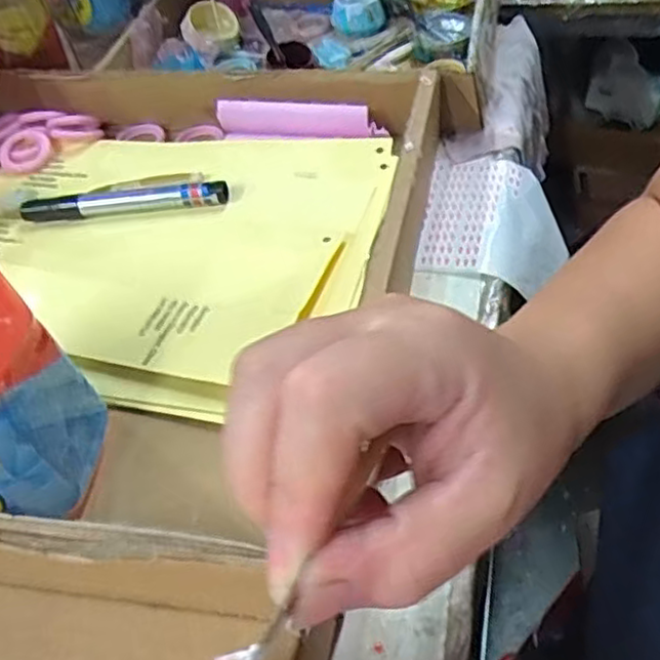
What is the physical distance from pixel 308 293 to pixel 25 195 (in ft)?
0.808

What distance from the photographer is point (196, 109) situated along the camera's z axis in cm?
53.8

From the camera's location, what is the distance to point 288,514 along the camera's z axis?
15.6 cm

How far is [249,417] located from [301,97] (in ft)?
1.230

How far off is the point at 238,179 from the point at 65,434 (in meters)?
0.221

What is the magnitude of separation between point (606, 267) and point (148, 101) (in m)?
0.379

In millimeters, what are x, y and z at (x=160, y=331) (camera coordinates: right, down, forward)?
(-92, 0, 401)

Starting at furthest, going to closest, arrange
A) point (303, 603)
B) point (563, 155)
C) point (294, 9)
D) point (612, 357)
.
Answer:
1. point (563, 155)
2. point (294, 9)
3. point (612, 357)
4. point (303, 603)

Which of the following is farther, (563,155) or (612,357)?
(563,155)

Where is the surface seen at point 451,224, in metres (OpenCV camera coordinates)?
(0.079, -0.069, 0.445)

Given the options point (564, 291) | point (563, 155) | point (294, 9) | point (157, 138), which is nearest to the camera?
point (564, 291)

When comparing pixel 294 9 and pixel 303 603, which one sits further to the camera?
pixel 294 9

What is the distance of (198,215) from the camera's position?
0.476 meters

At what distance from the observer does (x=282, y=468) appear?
15.7cm

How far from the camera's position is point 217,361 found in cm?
37.8

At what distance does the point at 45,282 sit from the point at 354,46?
0.323 meters

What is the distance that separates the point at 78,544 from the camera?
288 mm

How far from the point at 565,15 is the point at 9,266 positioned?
51.6 centimetres

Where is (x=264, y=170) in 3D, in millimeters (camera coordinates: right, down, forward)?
(-44, -112, 488)

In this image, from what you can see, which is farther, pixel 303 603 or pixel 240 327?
pixel 240 327

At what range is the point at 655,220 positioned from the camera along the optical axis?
0.320 metres

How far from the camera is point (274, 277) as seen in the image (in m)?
0.414

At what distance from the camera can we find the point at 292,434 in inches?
6.06
